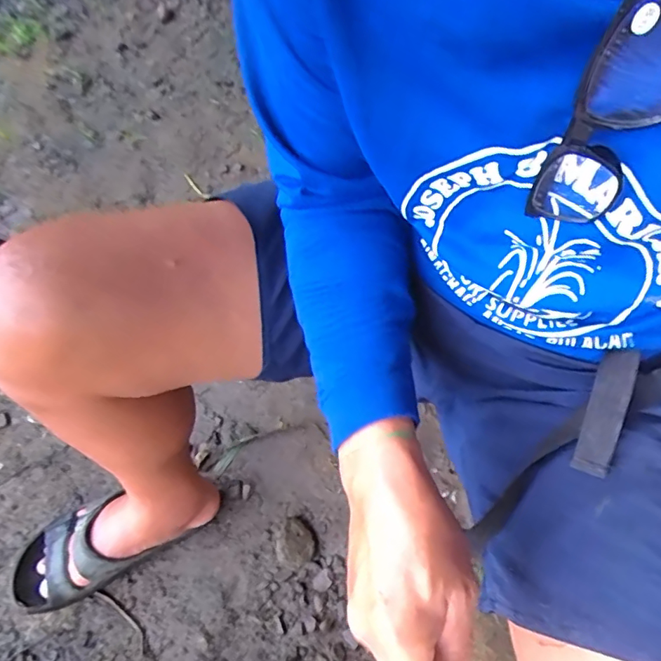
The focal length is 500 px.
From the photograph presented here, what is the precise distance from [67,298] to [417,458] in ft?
0.804

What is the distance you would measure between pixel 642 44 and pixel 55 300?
33.1cm

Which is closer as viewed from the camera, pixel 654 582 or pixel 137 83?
pixel 654 582

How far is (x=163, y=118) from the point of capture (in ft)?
3.349

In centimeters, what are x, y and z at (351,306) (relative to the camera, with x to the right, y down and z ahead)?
(1.5, -1.6, 34.2)

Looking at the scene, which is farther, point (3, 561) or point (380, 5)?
point (3, 561)

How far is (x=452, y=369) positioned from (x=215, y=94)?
0.879 metres

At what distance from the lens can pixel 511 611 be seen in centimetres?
35.6

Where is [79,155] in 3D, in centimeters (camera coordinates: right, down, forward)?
(-50.8, -35.5, 103.9)

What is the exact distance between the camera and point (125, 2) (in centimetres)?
119.8

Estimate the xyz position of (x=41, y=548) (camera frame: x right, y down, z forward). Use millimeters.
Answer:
(-391, 296, 683)

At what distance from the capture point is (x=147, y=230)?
0.368 meters

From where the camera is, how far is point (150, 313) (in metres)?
0.355

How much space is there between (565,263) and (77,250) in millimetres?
321

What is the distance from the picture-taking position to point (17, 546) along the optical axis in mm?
729

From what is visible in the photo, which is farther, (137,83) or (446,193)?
(137,83)

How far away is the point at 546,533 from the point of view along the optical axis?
35.6cm

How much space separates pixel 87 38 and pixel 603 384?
4.327 ft

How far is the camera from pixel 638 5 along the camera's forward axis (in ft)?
0.554

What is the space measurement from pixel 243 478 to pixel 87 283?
486 mm

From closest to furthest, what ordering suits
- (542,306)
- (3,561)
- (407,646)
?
(407,646) → (542,306) → (3,561)

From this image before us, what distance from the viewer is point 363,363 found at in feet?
1.072

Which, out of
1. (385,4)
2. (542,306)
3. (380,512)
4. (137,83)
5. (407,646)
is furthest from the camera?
(137,83)
